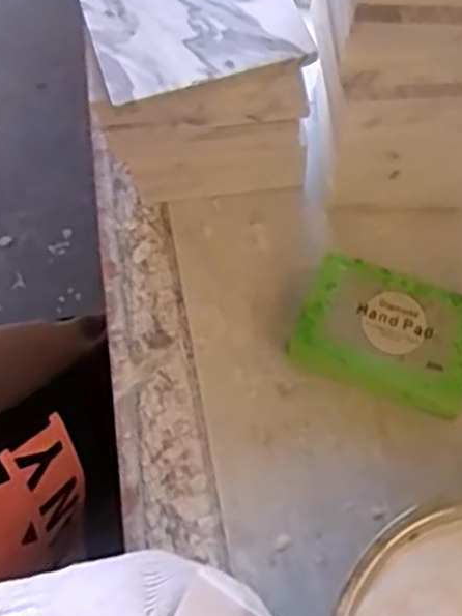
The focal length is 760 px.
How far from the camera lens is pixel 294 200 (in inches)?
18.27

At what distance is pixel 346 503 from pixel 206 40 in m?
0.240

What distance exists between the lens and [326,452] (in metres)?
0.413

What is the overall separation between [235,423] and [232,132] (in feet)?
0.500

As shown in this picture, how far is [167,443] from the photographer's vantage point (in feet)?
1.395

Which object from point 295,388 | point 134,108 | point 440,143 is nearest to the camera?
point 134,108

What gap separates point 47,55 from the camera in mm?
1555

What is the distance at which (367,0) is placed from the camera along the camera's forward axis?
11.32 inches

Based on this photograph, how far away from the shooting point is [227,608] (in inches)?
13.41

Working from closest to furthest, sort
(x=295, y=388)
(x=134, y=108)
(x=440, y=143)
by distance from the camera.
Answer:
(x=134, y=108) < (x=440, y=143) < (x=295, y=388)

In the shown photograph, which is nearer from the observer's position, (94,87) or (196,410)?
(94,87)

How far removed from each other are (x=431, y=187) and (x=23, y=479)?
269mm

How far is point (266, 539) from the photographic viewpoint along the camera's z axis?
399 millimetres

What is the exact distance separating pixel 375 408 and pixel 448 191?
5.20 inches

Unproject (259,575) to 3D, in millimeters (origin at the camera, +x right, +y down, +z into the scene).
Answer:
(15, 122, 394)

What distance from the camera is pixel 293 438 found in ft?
1.362

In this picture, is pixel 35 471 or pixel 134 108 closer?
pixel 134 108

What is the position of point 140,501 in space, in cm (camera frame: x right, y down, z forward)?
(-4.5, 9.4, 42.1)

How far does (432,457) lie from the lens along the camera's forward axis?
16.13 inches

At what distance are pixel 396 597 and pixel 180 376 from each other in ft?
0.505

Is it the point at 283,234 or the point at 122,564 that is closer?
the point at 122,564

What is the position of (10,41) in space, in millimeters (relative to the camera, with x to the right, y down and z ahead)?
(-472, -571, 1576)
